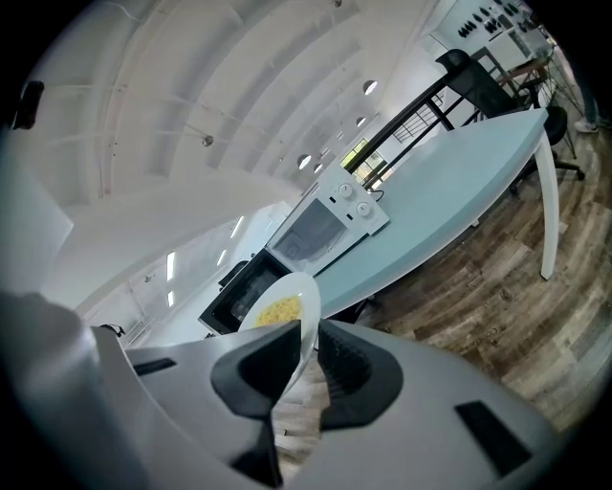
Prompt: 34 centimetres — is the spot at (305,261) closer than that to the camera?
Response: Nope.

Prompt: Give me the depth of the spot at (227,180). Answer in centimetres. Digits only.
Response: 318.3

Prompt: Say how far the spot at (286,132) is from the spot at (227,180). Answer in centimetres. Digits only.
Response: 230.2

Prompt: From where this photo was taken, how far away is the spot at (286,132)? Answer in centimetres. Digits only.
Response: 365.8

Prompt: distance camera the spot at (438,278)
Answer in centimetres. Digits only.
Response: 84.4

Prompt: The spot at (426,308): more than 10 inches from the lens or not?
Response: Yep.

